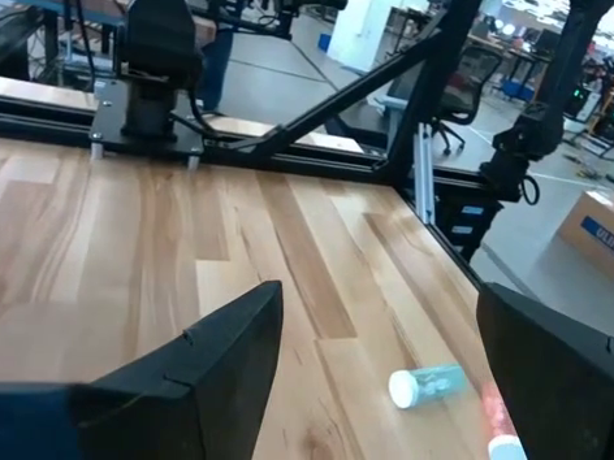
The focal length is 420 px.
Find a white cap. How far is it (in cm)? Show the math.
Pixel: (403, 389)
Edges: (403, 370), (403, 408)
Apparent span = 408 - 370 = 38 px
Physical span ~ 2.8 cm
Depth = focal length * physical span / apparent span = 420 * 2.8 / 38 = 30.9 cm
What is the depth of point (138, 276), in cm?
35.8
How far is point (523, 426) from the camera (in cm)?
8.6
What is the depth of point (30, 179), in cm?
42.1
